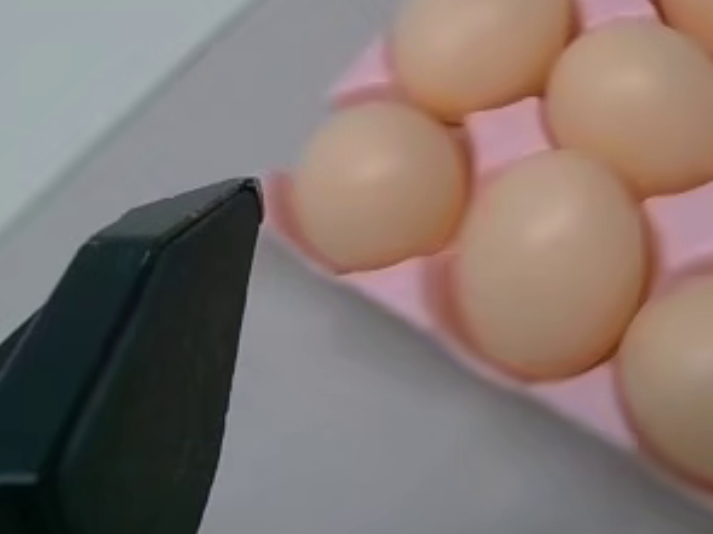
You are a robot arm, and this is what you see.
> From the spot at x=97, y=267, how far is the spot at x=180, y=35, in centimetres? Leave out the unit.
22.6
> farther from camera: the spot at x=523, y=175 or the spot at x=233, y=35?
spot at x=233, y=35
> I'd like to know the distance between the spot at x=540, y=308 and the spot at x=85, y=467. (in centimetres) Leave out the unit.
12.5
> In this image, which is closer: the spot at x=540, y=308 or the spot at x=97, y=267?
spot at x=97, y=267
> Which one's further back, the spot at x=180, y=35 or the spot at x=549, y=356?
spot at x=180, y=35
